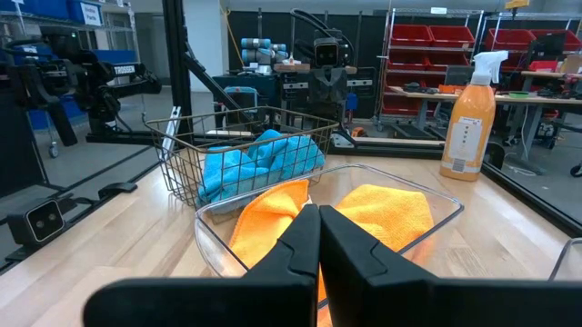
From the viewpoint of this photo, point (120, 44) is 13 feet away.
Relative to the camera, point (563, 163) sits at a depth of 10 feet.
From the lens, point (26, 164) is about 7 feet away.
Measured from the camera, point (407, 167) is 2 feet away.
The distance between the camera and point (365, 112) comes out to 14 feet.
